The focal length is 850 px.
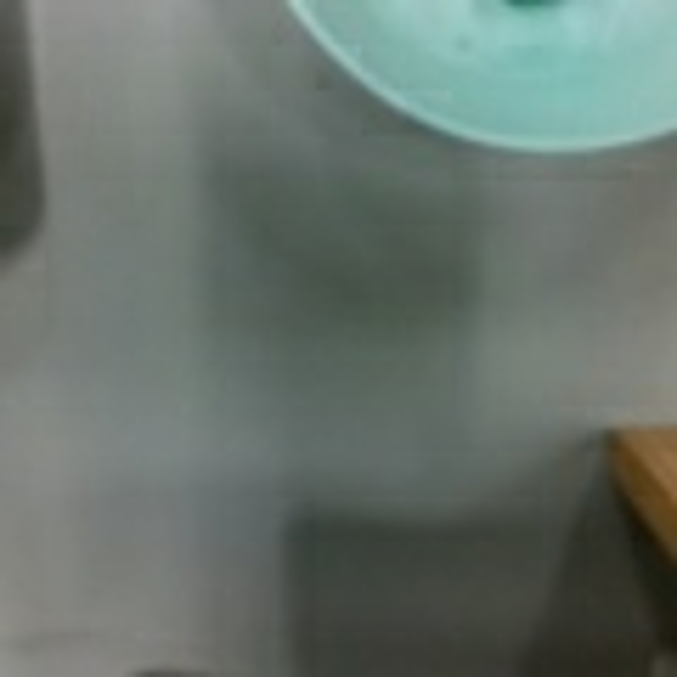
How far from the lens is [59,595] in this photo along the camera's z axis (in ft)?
0.796

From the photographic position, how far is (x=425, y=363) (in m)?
0.229

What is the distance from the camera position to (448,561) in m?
0.243

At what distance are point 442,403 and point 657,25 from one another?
104 millimetres

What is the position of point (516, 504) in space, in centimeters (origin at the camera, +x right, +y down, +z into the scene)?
(4.2, 3.9, 24.0)

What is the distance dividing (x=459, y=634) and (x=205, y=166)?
5.86 inches

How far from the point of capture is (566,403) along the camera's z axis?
0.233 meters

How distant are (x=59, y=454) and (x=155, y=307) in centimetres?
5.0

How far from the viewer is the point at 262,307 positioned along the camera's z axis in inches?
8.82

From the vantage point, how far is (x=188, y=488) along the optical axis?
0.777 feet

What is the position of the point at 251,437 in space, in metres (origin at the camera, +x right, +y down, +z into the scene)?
(-0.032, 0.020, 0.234)

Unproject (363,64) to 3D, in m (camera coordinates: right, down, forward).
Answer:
(0.000, -0.056, 0.159)

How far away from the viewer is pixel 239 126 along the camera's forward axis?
0.213 meters

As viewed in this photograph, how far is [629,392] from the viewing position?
233mm

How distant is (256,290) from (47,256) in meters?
0.053

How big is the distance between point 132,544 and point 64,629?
0.106 feet

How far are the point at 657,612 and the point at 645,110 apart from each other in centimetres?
14.8

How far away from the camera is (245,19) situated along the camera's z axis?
0.207 m
